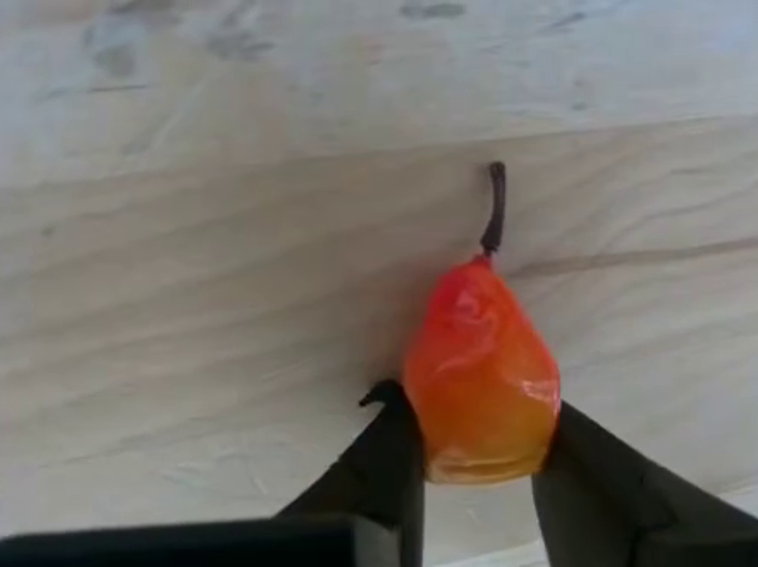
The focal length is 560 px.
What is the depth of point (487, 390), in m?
0.088
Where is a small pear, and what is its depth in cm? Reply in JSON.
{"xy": [478, 382], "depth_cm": 8.9}
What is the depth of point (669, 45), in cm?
9.5
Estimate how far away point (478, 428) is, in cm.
8.8
